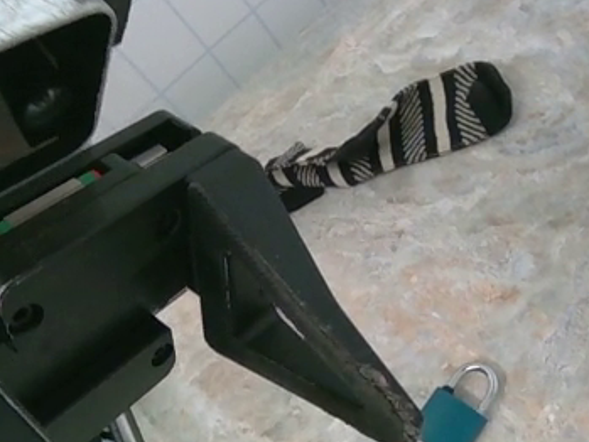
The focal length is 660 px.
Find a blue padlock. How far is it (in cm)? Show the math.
Pixel: (454, 424)
Endpoints: (433, 391), (485, 423)
Span in the image = sqrt((485 - 433)^2 + (423 - 391)^2) = 61 px
Physical span ≈ 3.6 cm
Distance = focal length * physical span / span in the image = 660 * 3.6 / 61 = 39.0 cm
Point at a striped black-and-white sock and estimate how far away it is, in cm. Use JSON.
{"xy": [451, 112], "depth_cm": 52.6}
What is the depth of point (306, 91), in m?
0.650
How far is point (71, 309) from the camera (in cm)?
15.5
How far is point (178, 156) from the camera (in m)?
0.167
